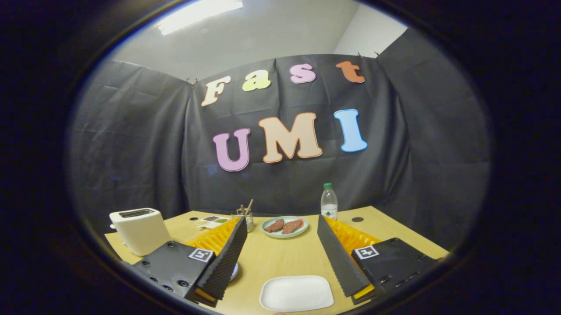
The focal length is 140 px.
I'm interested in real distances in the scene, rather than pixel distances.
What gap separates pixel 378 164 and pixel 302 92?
77.1cm

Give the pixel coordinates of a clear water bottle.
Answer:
(329, 202)

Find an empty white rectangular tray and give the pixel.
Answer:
(297, 293)

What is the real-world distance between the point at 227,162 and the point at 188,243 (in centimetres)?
97.8

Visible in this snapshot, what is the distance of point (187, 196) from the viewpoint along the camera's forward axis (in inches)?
39.94

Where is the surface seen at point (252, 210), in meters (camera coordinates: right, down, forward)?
(-0.228, 0.376, 0.932)

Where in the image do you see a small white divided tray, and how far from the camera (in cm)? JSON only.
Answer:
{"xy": [212, 222], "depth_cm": 66.2}

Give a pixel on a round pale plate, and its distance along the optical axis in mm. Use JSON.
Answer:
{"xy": [285, 227], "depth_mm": 565}

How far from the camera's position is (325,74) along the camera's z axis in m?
0.905

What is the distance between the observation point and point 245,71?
3.368 feet

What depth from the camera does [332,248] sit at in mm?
93

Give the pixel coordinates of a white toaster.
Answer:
[140, 229]

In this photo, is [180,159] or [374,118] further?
[180,159]

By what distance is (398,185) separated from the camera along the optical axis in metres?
0.729

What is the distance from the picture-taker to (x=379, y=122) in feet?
2.566

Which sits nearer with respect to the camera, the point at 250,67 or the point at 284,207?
the point at 284,207

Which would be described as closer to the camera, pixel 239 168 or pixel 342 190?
pixel 342 190

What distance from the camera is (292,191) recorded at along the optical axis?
2.928 ft

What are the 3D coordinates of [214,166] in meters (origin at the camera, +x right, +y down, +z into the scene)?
(-0.539, 0.026, 1.002)

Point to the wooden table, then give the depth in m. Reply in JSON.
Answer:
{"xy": [280, 258], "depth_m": 0.361}

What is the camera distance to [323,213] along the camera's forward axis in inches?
19.63

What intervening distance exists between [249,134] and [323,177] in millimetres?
600

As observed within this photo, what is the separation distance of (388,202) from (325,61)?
4.513 ft
